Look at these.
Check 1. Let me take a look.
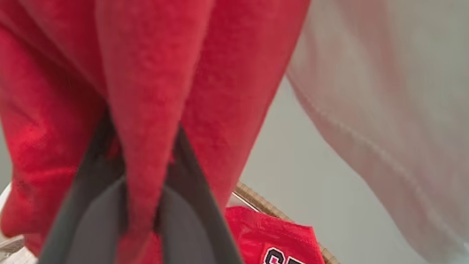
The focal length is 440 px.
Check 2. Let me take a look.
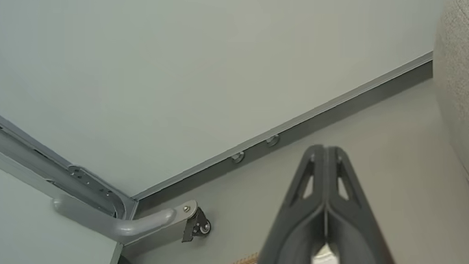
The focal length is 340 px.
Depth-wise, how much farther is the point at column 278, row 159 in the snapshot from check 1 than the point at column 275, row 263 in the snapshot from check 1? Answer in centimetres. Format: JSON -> {"result_cm": 25.8}
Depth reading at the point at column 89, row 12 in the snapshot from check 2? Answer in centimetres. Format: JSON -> {"result_cm": 62.0}
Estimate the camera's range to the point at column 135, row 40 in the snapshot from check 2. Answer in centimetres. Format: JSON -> {"result_cm": 64.8}
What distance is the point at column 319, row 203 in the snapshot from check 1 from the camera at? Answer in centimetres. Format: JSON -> {"result_cm": 62.2}
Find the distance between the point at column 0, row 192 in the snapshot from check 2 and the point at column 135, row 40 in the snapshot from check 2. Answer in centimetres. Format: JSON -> {"result_cm": 36.3}
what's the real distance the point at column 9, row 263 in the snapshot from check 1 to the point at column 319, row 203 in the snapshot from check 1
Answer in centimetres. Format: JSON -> {"result_cm": 39.1}
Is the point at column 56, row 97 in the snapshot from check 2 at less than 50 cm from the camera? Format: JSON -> {"result": false}
